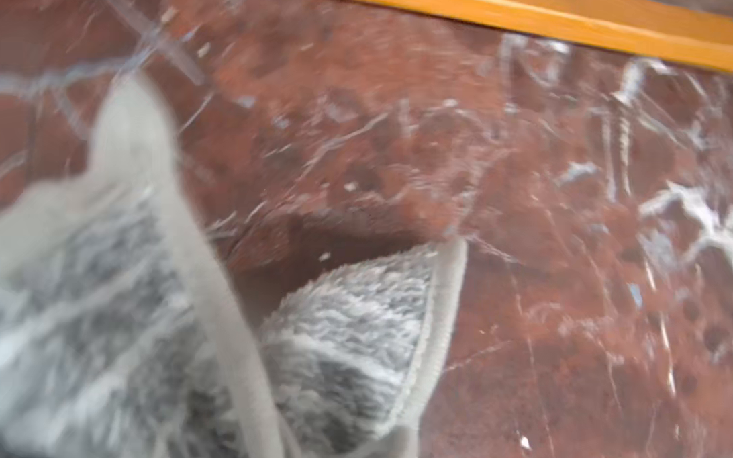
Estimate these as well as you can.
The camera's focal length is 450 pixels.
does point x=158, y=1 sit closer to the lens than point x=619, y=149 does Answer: yes
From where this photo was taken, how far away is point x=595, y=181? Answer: 0.211 meters
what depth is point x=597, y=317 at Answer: 0.199 meters
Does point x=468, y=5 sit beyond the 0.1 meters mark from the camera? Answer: yes
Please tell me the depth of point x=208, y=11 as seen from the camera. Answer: 0.152 meters
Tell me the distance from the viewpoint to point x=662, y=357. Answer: 0.210 meters
